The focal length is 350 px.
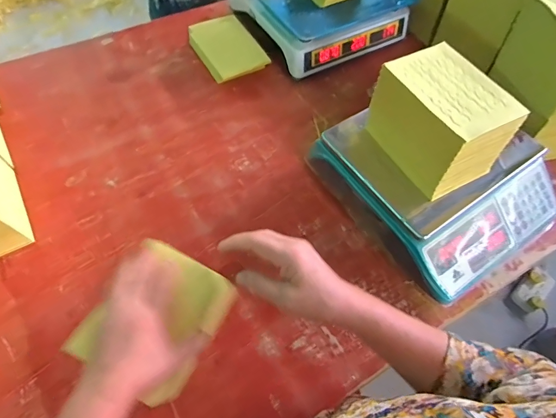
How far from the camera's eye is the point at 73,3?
2107 millimetres

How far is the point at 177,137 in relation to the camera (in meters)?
0.662

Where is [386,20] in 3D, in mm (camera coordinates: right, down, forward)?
(236, -413, 774)

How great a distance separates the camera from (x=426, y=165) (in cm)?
51.2

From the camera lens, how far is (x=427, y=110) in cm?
46.4

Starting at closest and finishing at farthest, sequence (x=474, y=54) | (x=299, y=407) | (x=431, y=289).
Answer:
(x=299, y=407), (x=431, y=289), (x=474, y=54)

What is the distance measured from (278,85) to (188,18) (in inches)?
12.97

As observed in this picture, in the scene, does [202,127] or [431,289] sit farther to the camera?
[202,127]

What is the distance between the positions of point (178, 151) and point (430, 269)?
18.55 inches

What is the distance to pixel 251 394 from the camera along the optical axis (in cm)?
47.3

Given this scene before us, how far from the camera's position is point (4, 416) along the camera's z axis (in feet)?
1.409

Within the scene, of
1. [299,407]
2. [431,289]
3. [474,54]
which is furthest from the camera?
[474,54]

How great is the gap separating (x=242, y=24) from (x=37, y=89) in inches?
18.60

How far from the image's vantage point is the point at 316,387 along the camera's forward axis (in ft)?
1.578

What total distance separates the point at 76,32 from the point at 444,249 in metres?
2.469

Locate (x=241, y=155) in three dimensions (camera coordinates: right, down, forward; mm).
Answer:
(-71, -103, 660)

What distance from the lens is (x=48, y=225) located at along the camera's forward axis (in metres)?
0.553

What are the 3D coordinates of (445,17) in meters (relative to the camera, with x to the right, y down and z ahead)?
(0.365, -0.419, 0.779)

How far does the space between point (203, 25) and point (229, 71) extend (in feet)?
0.511

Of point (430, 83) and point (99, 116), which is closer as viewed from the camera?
point (430, 83)

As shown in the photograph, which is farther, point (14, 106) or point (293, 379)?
point (14, 106)

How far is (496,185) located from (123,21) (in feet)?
7.845

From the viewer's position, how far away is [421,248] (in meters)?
0.506
